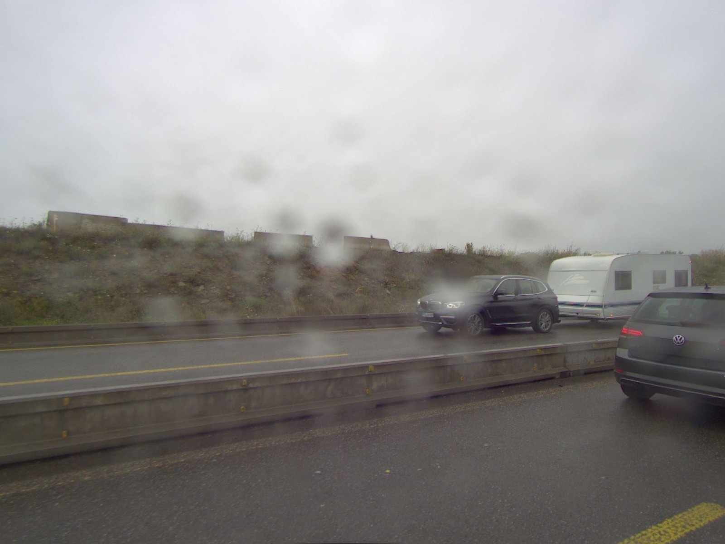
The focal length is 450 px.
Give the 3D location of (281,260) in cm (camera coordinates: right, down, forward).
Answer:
(-384, -52, 2101)

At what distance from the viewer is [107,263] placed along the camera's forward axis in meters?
16.5

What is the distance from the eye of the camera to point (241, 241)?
67.3 feet

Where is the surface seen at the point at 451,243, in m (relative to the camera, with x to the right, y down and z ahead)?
(6.15, -1.90, 31.09)

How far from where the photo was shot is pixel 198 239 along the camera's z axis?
1946 cm

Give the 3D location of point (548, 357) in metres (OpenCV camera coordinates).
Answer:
(2.90, 1.28, 7.06)

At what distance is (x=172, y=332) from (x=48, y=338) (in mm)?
2555

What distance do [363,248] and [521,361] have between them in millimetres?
18611

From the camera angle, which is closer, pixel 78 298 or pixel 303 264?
pixel 78 298

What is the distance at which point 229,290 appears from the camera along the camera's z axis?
705 inches

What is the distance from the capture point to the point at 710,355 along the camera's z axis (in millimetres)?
4333

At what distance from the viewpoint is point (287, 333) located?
11.5m

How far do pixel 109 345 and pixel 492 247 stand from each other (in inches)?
1112

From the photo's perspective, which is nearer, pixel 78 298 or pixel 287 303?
pixel 78 298

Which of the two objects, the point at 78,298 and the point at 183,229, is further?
the point at 183,229

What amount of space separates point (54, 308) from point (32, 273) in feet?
9.28

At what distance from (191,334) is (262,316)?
193cm

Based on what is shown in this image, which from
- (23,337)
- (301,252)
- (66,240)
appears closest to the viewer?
(23,337)

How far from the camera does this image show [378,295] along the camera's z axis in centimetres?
2232

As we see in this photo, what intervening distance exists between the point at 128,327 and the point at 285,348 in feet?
13.7

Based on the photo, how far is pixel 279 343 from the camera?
966 centimetres

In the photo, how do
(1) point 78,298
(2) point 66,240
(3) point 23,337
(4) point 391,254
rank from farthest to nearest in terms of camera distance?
(4) point 391,254 → (2) point 66,240 → (1) point 78,298 → (3) point 23,337

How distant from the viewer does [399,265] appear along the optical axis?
26986mm
